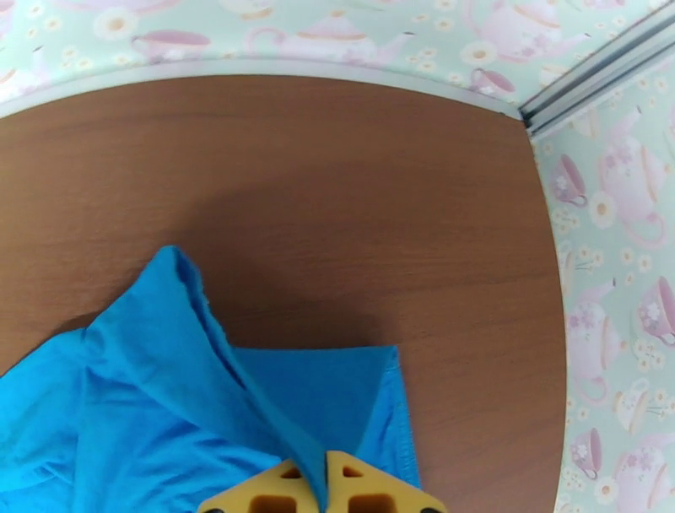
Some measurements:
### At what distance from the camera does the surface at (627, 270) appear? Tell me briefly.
Relative to the camera, the surface at (627, 270) sits at a depth of 26.2 cm.

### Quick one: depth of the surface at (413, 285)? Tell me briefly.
The surface at (413, 285) is at a depth of 24.5 cm.

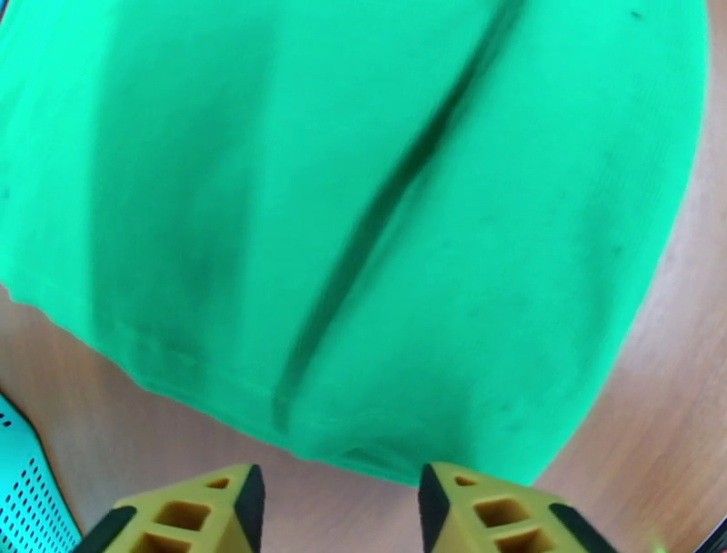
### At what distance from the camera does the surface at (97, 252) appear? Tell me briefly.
Relative to the camera, the surface at (97, 252) sits at a depth of 11.6 cm.

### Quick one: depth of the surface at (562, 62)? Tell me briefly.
The surface at (562, 62) is at a depth of 6.9 cm.

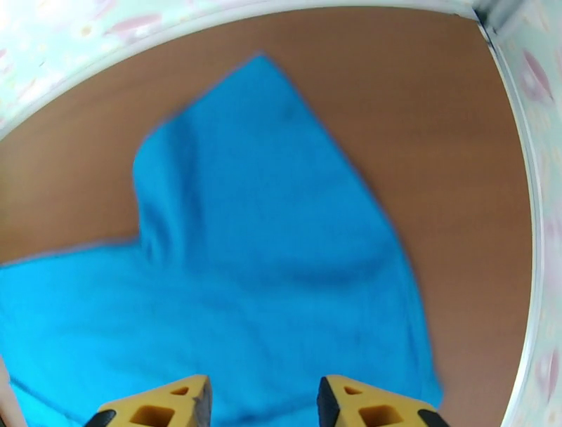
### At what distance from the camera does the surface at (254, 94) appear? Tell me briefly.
Relative to the camera, the surface at (254, 94) sits at a depth of 21.2 cm.

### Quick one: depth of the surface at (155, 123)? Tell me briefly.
The surface at (155, 123) is at a depth of 22.6 cm.

